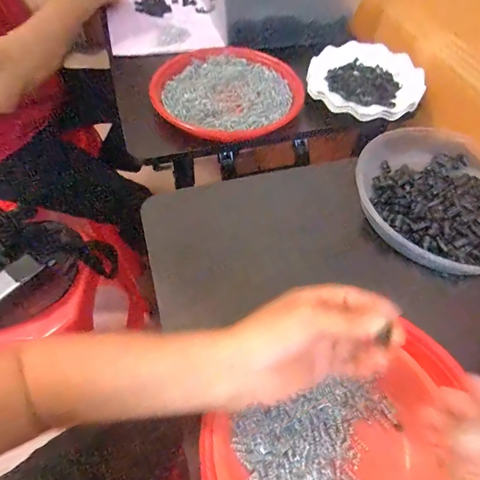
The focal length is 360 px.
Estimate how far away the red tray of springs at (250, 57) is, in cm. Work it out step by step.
Endpoints: (148, 92), (305, 92)
Physical span ≈ 25.9 cm
Span in the image = 305 - 148 = 157 px
Depth = focal length · physical span / span in the image = 360 · 25.9 / 157 = 59.4 cm
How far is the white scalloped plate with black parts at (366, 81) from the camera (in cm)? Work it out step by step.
Endpoints: (306, 81), (425, 81)
Physical span ≈ 19.8 cm
Span in the image = 425 - 306 = 119 px
Depth = focal length · physical span / span in the image = 360 · 19.8 / 119 = 59.9 cm
